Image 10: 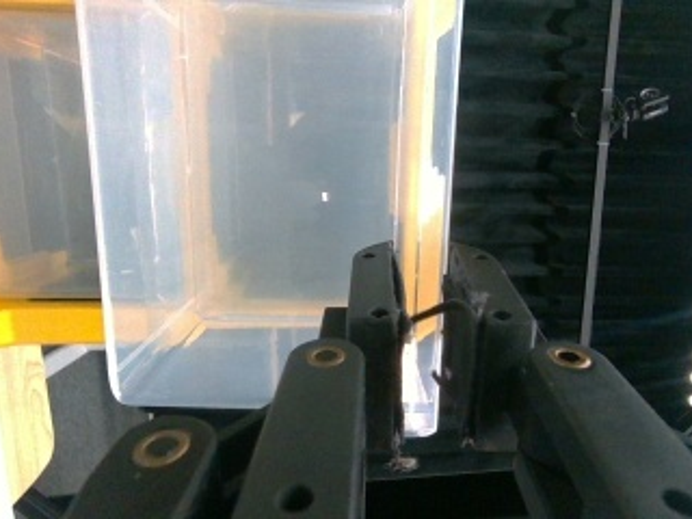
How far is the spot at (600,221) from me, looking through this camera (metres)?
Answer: 2.25
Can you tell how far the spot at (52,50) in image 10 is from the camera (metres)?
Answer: 0.19
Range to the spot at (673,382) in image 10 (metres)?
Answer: 2.45
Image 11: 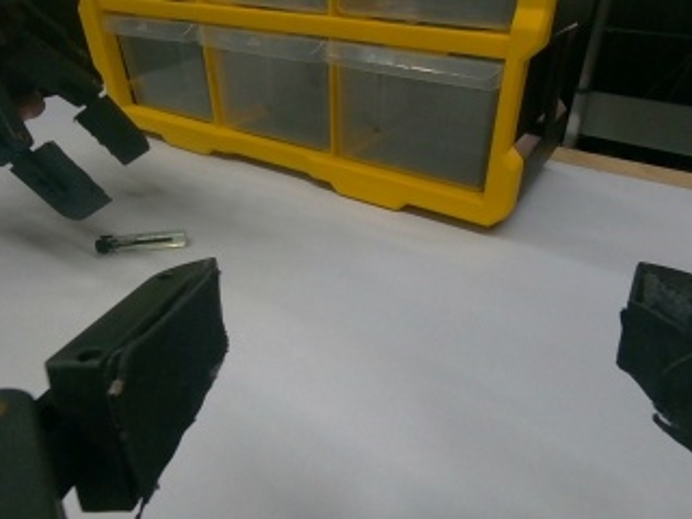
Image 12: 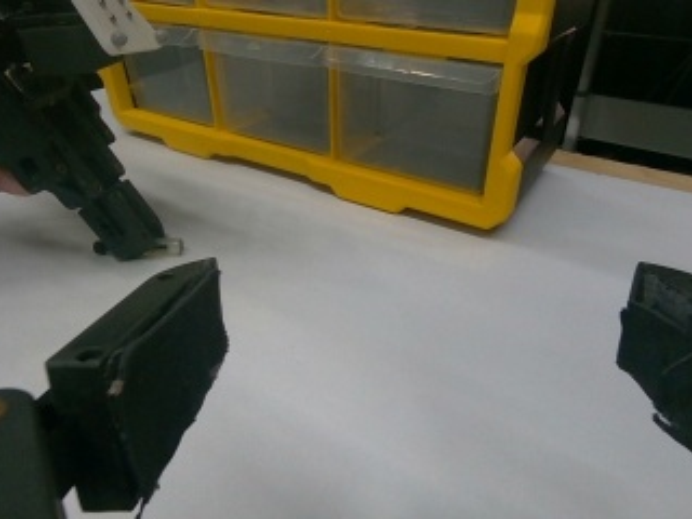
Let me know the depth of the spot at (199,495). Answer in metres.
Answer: 0.17
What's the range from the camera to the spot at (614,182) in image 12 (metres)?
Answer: 0.37
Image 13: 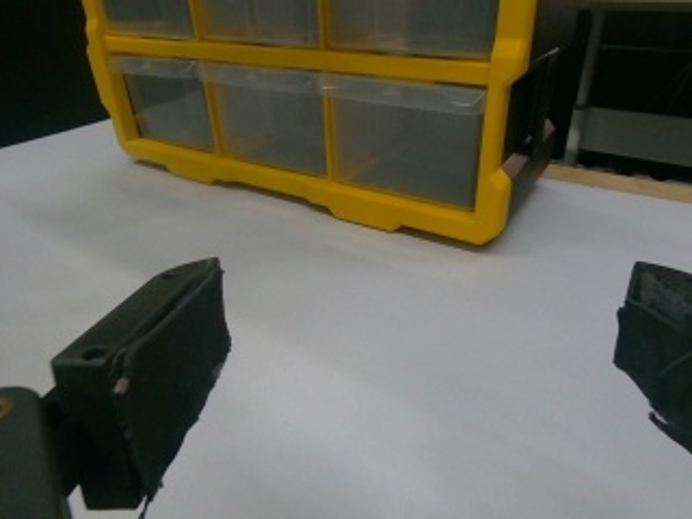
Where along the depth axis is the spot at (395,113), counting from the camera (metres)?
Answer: 0.31
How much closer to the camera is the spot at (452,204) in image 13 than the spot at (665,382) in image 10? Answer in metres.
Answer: 2.13
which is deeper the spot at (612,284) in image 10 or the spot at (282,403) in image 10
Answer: spot at (612,284) in image 10
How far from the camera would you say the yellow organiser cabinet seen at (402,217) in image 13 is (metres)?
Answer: 0.33
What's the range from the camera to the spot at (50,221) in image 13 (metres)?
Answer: 0.39
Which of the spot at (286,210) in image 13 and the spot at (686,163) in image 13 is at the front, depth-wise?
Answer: spot at (286,210) in image 13
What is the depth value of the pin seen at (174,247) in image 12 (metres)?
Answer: 0.30
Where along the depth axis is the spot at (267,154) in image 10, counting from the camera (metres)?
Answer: 0.19
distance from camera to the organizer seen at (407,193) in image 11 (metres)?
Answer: 0.32
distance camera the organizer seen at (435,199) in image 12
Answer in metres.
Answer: 0.31
